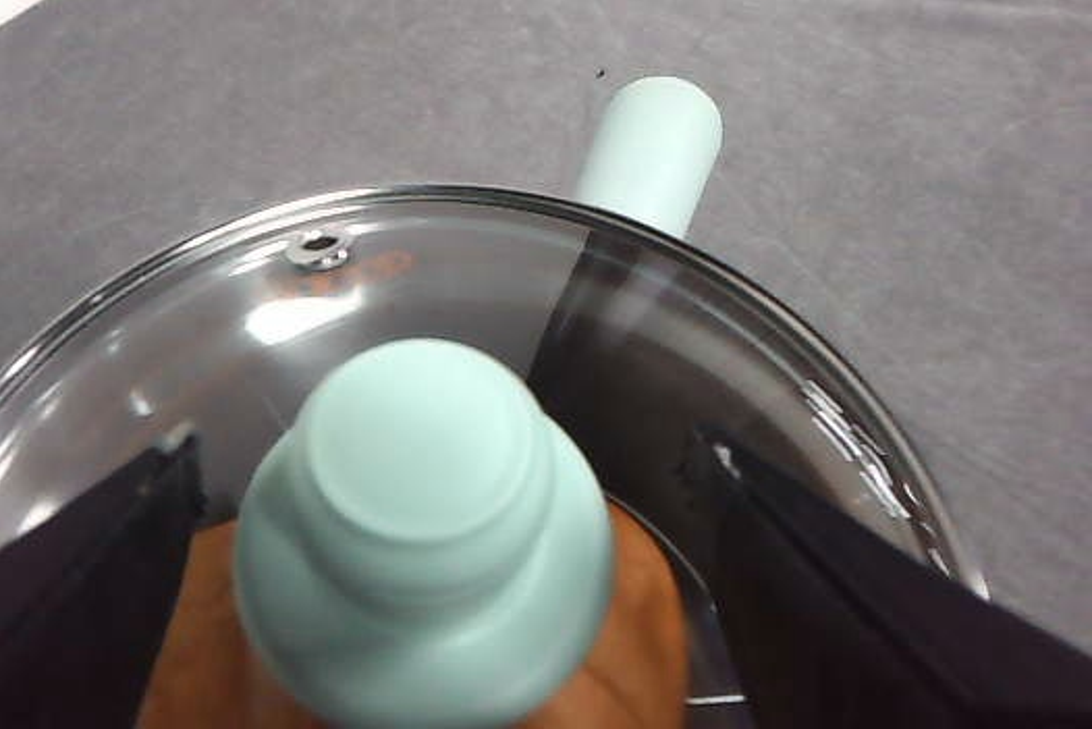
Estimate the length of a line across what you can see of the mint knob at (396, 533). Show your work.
Physical size ~ 4.8 cm
Edge pixels: (237, 533), (613, 533)
Size in the image = 613 - 237 = 376 px
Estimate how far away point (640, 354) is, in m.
0.183
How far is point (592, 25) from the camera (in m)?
0.470
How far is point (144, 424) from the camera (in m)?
0.175
